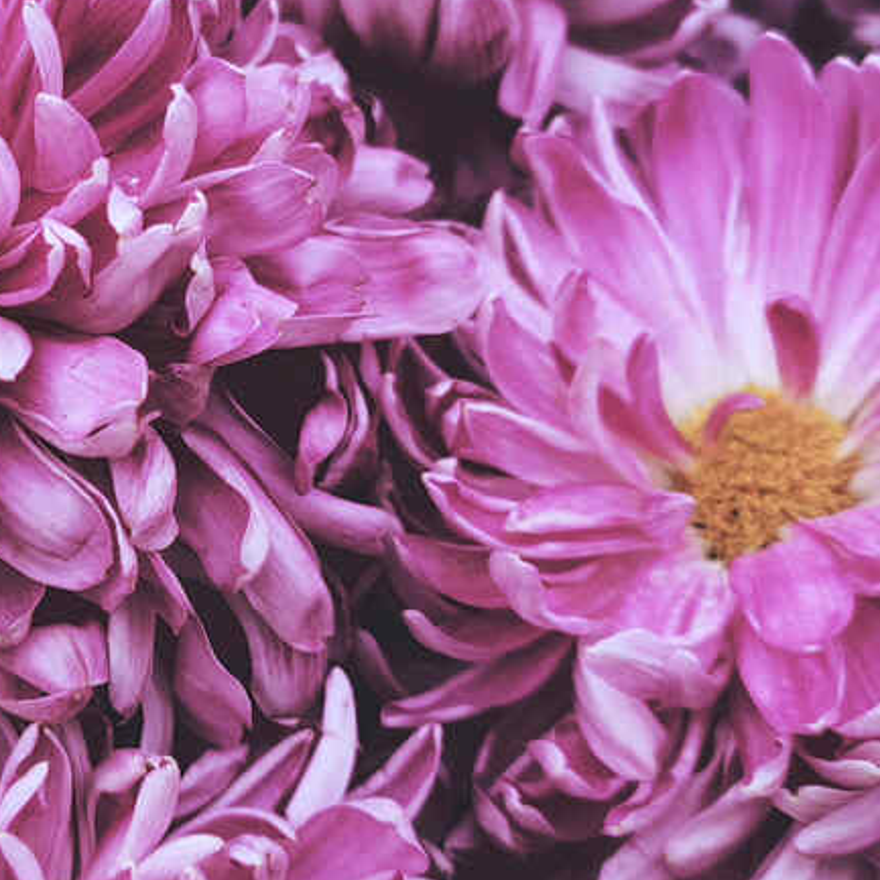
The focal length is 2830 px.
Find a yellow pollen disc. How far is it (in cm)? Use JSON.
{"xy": [765, 474], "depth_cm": 30.1}
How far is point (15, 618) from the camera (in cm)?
26.4
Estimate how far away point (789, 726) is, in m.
0.263
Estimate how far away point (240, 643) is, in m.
0.278
